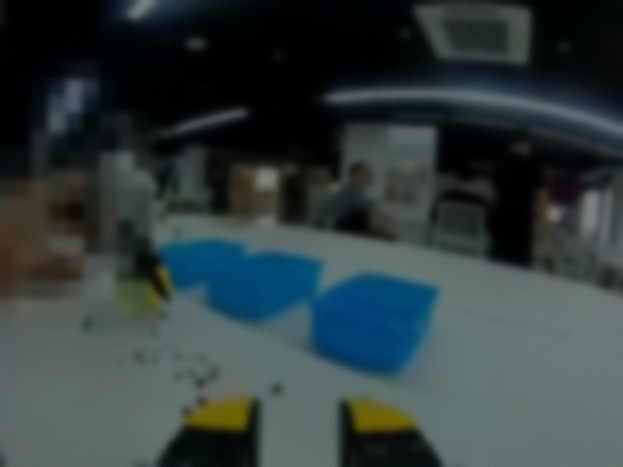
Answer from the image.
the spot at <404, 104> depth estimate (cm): 425.5
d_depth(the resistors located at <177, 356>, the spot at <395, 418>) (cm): 16.8
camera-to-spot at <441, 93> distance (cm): 328.4
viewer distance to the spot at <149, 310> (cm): 34.8
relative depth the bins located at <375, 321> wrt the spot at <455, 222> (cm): -202.2
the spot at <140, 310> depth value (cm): 34.4
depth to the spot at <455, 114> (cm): 417.8
